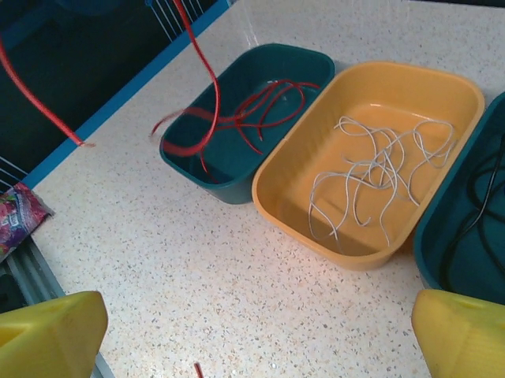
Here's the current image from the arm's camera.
If something struck the orange oval plastic tub at pixel 391,94 on its right as seen in the photo, would the orange oval plastic tub at pixel 391,94 move toward the middle or the edge of the frame?
the middle

Suppose someone pokes the orange oval plastic tub at pixel 391,94 so it slides right in the picture; does it go away from the centre or toward the centre of the frame?
away from the centre

